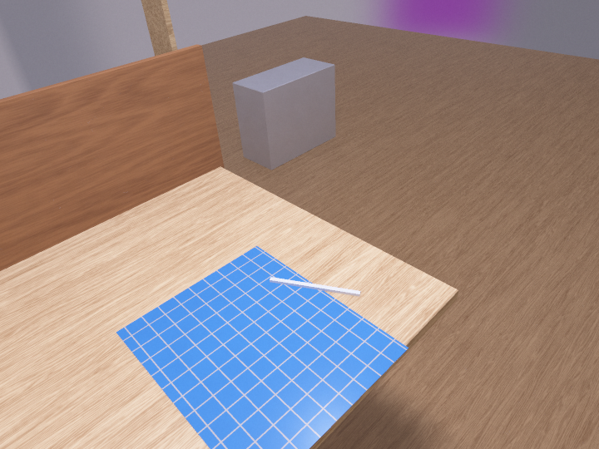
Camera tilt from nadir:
53°
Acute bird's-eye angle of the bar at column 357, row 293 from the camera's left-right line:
16°
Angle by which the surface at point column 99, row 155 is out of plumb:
0°
